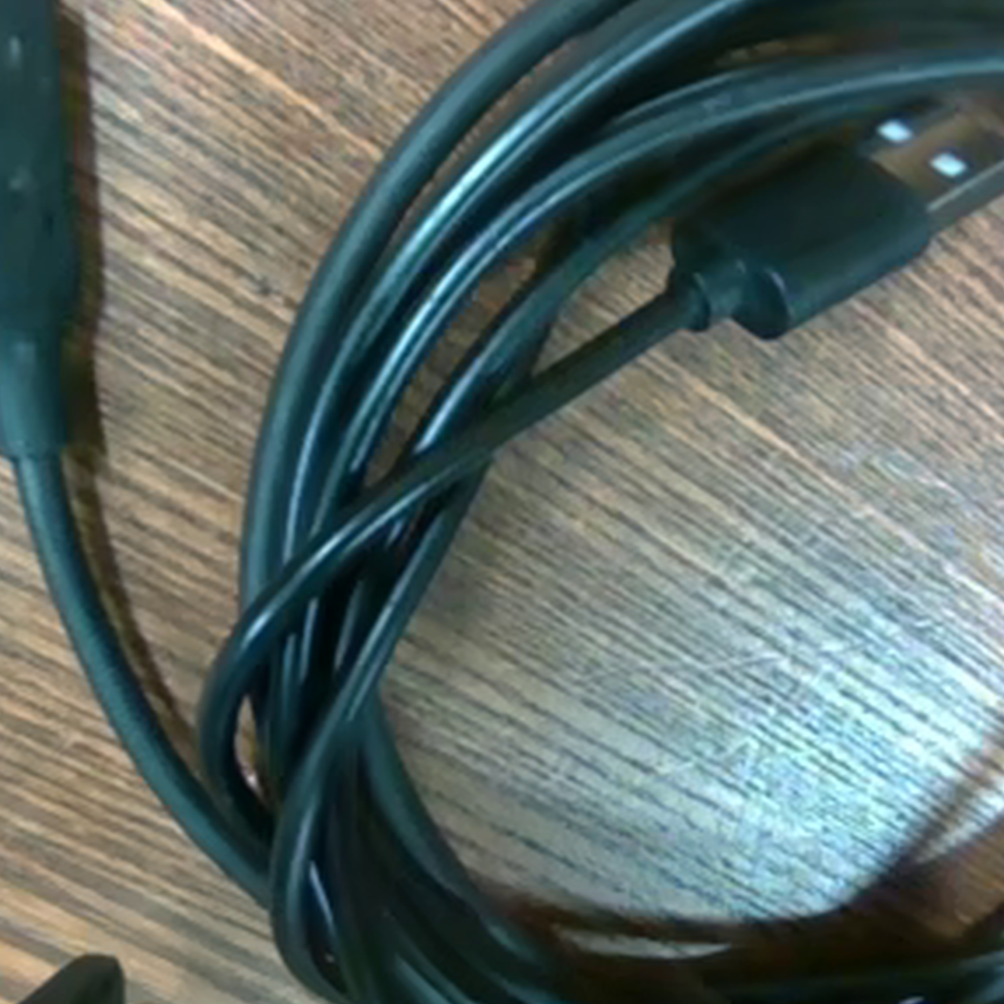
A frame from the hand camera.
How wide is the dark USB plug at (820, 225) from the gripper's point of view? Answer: I'd say 0.012 m.
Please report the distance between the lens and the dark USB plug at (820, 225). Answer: Close to 0.093 m.
